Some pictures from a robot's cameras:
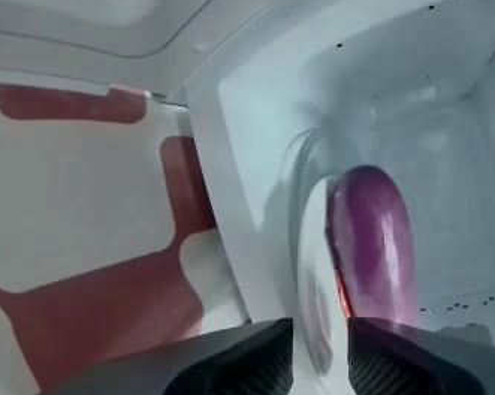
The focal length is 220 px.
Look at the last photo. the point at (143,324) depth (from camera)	102 millimeters.
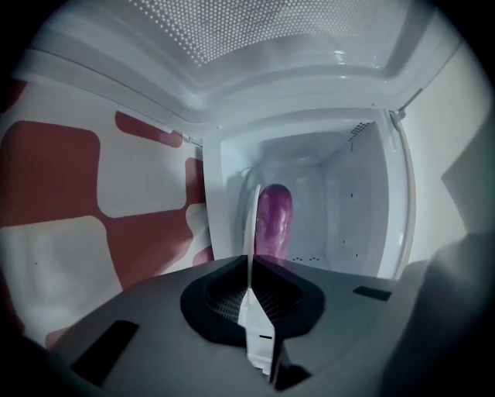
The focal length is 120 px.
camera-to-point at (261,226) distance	132 millimeters.
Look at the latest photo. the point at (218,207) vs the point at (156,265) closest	The point at (156,265).
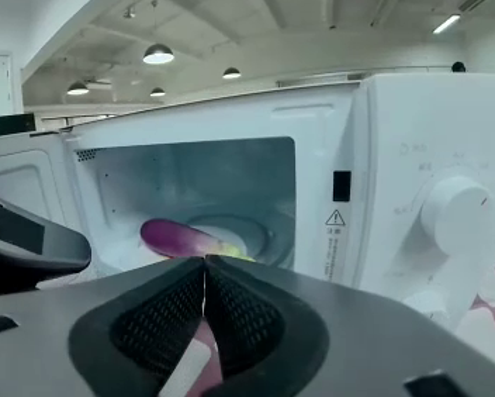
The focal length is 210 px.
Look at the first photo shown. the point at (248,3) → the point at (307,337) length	155 millimeters.
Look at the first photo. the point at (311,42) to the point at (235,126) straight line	57 millimeters.
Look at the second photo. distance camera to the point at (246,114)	95 millimeters.
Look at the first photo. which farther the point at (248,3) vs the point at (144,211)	The point at (144,211).
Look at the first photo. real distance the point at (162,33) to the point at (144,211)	83 millimeters.
